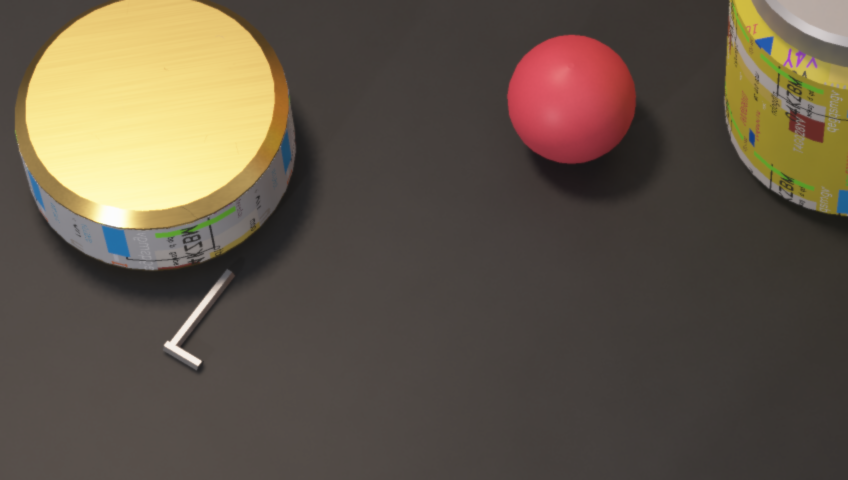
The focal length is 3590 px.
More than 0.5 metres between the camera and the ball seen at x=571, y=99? Yes.
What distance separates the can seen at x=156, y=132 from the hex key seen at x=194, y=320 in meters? 0.059 metres.
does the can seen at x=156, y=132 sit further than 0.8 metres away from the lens Yes.
